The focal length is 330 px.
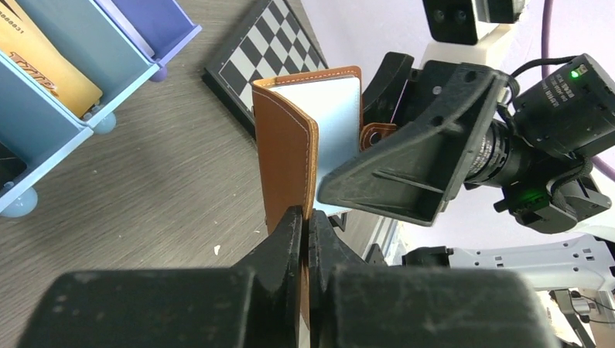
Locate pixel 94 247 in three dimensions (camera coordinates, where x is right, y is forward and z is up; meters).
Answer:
(-0.153, 0.239, -0.053)

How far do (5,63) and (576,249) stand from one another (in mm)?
597

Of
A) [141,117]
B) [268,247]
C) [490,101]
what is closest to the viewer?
[268,247]

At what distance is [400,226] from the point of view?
0.839 meters

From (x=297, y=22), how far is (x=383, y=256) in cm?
48.2

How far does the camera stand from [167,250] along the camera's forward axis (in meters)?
0.287

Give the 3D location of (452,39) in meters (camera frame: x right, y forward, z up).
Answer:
(0.100, 0.228, 0.093)

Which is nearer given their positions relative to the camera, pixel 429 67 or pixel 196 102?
pixel 429 67

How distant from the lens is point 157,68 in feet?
0.771

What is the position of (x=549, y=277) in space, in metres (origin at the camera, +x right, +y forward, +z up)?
(0.323, 0.440, -0.138)

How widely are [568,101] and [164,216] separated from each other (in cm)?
32.3

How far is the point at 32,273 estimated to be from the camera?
0.673 ft

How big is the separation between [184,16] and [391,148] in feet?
0.708

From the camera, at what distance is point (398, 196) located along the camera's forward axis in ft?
0.670

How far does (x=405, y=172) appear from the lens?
7.84 inches

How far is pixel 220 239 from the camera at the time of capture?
1.116ft

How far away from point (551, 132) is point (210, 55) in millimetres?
363

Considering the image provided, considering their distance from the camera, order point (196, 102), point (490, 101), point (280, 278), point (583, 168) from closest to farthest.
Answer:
point (280, 278)
point (490, 101)
point (583, 168)
point (196, 102)

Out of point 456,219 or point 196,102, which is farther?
point 456,219

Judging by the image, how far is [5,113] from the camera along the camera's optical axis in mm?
181

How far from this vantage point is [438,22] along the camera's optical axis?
23.1 cm

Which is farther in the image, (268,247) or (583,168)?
(583,168)

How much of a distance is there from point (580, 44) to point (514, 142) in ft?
1.722
